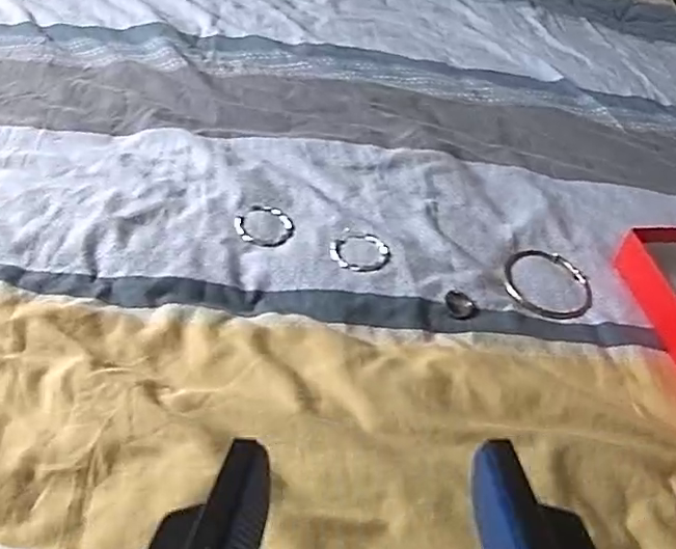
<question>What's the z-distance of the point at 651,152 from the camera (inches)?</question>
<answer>The point at 651,152 sits about 25.5 inches away.</answer>
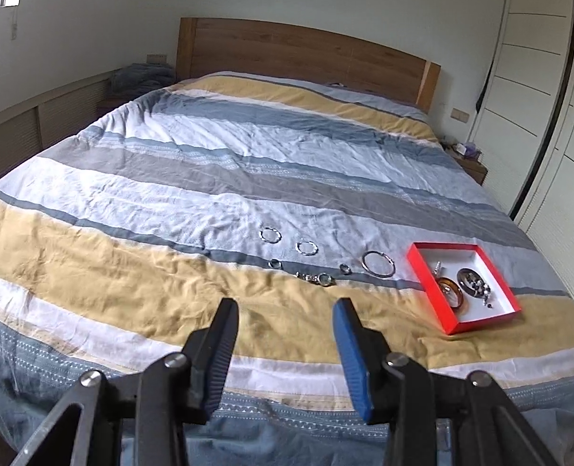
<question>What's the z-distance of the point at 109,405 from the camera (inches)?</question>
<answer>The point at 109,405 sits about 2.4 inches away.</answer>
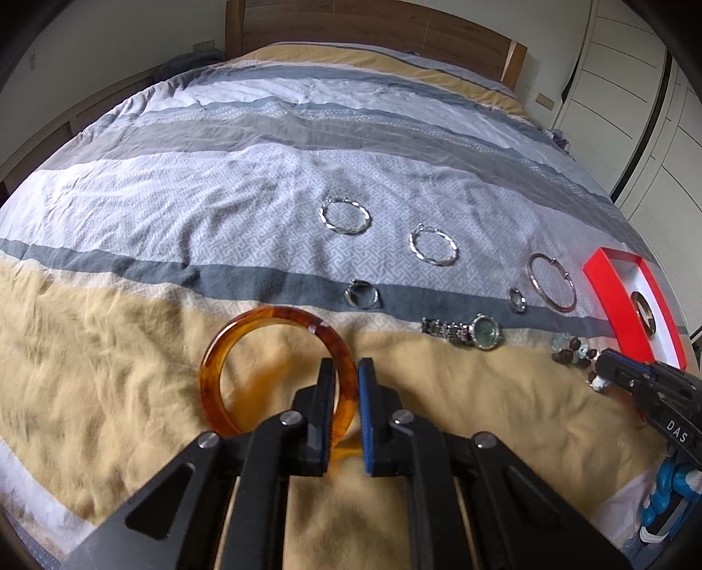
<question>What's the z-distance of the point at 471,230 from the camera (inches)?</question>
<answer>The point at 471,230 sits about 8.8 inches away.</answer>
